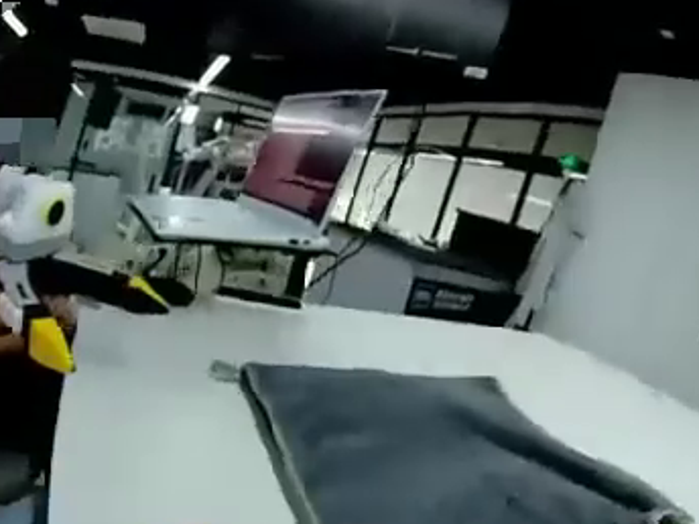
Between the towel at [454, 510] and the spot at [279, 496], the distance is 13 cm.
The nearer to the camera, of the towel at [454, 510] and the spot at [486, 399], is the towel at [454, 510].
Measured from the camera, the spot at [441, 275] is 255 cm away.
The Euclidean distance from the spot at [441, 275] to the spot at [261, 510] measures 239 cm.
